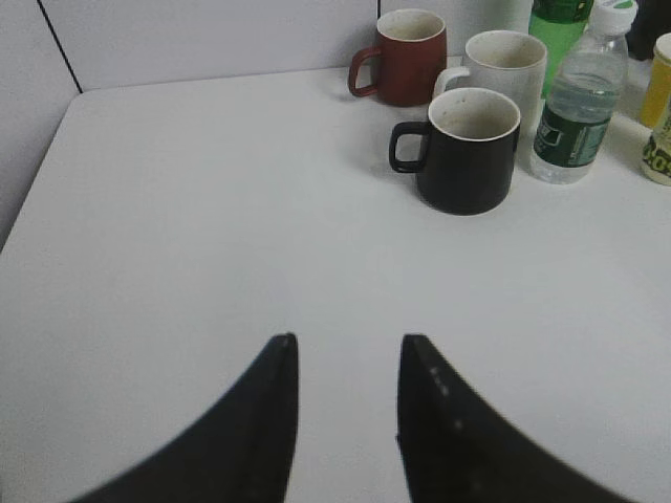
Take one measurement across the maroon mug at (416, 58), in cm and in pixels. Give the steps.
Real span ≈ 9.3 cm
Edge pixels: (368, 48), (445, 65)
Apparent span = √((445 - 368)² + (65 - 48)²) = 79 px
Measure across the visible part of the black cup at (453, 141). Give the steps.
Real span ≈ 11.6 cm
Edge pixels: (442, 209), (462, 88)
Apparent span = √((462 - 442)² + (209 - 88)²) = 123 px
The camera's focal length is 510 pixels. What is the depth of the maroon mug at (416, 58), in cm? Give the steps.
Distance = focal length · real span / apparent span = 510 · 9.3 / 79 = 60.0 cm
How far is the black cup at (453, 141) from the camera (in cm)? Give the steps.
Distance = focal length · real span / apparent span = 510 · 11.6 / 123 = 48.1 cm
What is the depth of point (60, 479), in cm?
34.1
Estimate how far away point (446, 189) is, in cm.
47.9
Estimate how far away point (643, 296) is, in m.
0.417
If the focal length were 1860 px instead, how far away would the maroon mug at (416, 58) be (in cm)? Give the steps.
Distance = focal length · real span / apparent span = 1860 · 9.3 / 79 = 219.0 cm
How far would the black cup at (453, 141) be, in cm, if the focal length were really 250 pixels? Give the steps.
Distance = focal length · real span / apparent span = 250 · 11.6 / 123 = 23.6 cm
